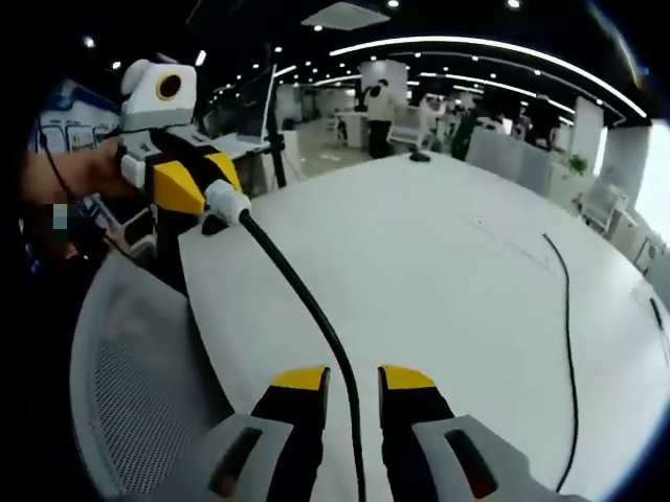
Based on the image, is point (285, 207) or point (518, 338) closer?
point (518, 338)

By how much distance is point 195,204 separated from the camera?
0.343ft

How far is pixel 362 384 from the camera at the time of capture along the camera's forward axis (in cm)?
21.6

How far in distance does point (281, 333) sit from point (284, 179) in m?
0.67

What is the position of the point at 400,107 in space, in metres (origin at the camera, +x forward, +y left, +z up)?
(2.258, -0.709, 1.924)

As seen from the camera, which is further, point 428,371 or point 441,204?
point 441,204

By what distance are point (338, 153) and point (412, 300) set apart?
396.5 centimetres

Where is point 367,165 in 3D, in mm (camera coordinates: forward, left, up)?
(803, -92, 363)

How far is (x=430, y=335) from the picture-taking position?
25.9cm

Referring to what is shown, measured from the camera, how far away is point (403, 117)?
2.31 meters

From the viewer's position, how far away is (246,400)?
0.20 meters

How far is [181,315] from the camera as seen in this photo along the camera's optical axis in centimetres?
27.6

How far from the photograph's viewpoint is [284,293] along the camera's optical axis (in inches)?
12.64

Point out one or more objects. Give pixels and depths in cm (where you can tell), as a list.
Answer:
- mesh chair [137,397]
- gland [222,202]: 10.2 cm
- cable [305,294]

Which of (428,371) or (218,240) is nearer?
(428,371)

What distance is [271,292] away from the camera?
323 mm

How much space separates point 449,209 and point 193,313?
0.61 metres

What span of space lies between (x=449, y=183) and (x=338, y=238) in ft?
1.64
